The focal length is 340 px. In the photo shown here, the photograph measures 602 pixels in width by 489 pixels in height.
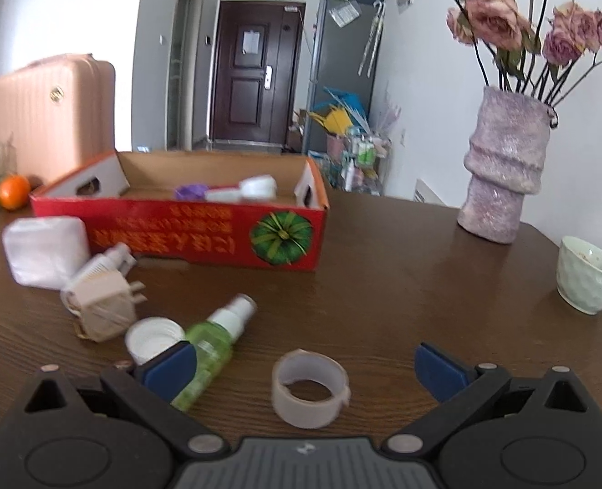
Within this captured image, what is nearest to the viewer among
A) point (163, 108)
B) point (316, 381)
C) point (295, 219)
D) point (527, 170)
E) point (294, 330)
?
point (316, 381)

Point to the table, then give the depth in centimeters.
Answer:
(420, 300), 31.7 centimeters

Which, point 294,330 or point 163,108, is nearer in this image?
point 294,330

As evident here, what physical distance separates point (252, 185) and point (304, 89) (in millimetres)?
4526

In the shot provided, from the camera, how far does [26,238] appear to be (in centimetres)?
23.5

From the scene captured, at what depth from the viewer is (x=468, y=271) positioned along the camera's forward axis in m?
0.39

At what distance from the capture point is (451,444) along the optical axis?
51mm

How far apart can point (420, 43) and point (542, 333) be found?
1.71 metres

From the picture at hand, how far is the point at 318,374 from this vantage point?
207mm

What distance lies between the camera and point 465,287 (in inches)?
13.75

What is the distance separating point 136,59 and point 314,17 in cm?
262.2

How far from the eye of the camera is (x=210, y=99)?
4328 millimetres

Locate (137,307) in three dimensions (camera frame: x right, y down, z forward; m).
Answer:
(-0.139, 0.051, 0.261)

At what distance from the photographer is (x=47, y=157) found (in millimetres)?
447

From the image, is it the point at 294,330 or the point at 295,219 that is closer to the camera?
the point at 294,330

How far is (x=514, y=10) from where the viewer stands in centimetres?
23.6

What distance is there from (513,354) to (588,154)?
46.8 cm

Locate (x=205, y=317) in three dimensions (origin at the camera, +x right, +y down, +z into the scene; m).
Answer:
(-0.078, 0.058, 0.263)
